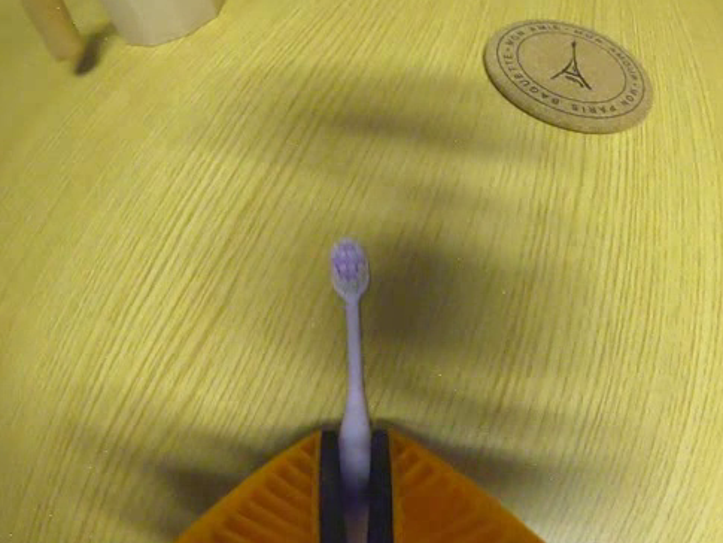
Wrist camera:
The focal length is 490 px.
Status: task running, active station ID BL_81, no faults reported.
**How far into the scene is the toothbrush at (352, 357), counting from the camera?**
15.8 cm

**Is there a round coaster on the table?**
Yes, there is

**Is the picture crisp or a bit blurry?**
A bit blurry

**I'd like to know the distance between the spot at pixel (254, 258) and the toothbrush at (352, 357).**
6.3 cm

**The spot at pixel (529, 285) is less than 25 cm from camera, true? Answer yes or no.**
yes

**Answer this for the image: the spot at pixel (254, 258) closer to the camera than the spot at pixel (157, 67)? Answer yes or no.**
yes

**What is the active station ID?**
BL_81

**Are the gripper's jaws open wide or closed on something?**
Closed on something

